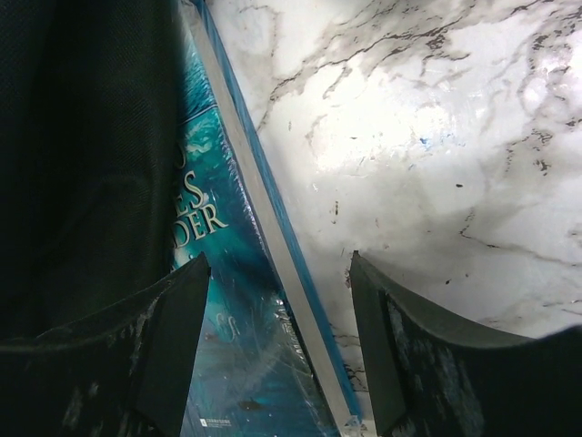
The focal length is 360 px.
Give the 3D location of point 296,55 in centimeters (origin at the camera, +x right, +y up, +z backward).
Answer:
(0.1, 7.0, -15.1)

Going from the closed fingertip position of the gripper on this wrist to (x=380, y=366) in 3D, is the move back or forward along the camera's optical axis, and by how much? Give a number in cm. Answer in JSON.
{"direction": "back", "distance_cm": 4.5}

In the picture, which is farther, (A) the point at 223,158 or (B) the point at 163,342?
(A) the point at 223,158

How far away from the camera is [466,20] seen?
11.4 cm

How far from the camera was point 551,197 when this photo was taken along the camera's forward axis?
0.361ft

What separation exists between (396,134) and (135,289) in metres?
0.14

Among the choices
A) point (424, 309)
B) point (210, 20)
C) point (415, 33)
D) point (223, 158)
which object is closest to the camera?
point (424, 309)

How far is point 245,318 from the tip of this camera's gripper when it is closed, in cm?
3.1

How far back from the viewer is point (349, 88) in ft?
0.46

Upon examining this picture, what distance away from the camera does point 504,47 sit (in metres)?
0.11

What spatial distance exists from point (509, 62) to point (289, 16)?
87 millimetres

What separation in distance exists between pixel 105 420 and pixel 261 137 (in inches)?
5.04

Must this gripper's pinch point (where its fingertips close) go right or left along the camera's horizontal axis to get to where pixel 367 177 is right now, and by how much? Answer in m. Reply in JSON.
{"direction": "right", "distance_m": 0.036}

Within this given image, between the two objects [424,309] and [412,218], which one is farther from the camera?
[412,218]

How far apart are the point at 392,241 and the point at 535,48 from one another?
0.254 ft

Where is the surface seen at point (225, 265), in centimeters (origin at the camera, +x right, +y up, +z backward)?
(-3.0, -2.0, -16.0)

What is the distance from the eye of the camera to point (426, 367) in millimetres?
68

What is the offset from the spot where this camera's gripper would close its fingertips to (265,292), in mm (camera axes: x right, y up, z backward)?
(-5, -11, -1)

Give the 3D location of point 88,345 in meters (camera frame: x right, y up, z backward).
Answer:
(-0.038, -0.023, -0.065)

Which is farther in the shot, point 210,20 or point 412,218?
point 210,20

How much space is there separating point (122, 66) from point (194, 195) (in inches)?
2.41

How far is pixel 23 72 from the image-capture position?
0.14 metres

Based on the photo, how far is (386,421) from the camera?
9.8 cm

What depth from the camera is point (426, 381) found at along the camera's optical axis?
0.225ft

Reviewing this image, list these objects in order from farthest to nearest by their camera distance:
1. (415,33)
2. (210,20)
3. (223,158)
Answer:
(210,20) > (223,158) > (415,33)

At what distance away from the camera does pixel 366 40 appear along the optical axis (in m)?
0.13
